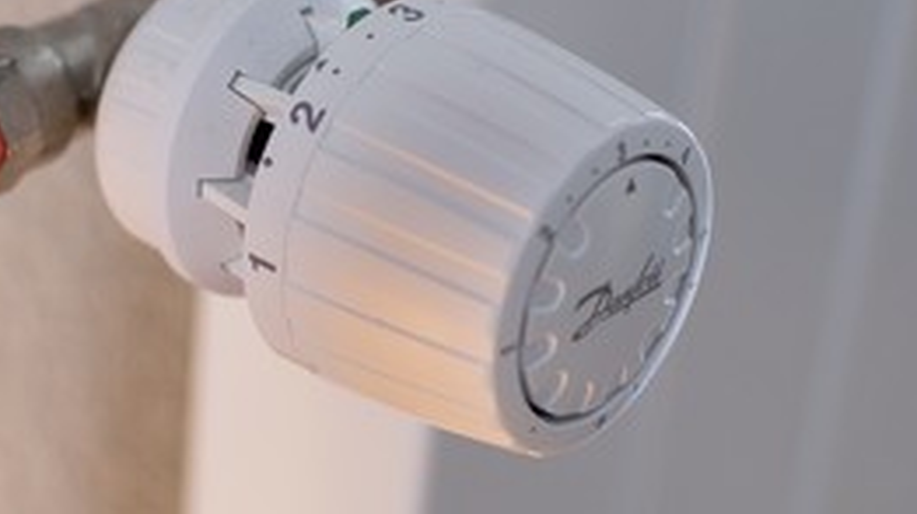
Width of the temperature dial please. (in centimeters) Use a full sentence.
The physical width of the temperature dial comes out to 5.0 centimetres.
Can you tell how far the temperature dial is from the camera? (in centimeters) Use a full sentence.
Looking through the camera, the temperature dial is about 50.2 centimetres away.
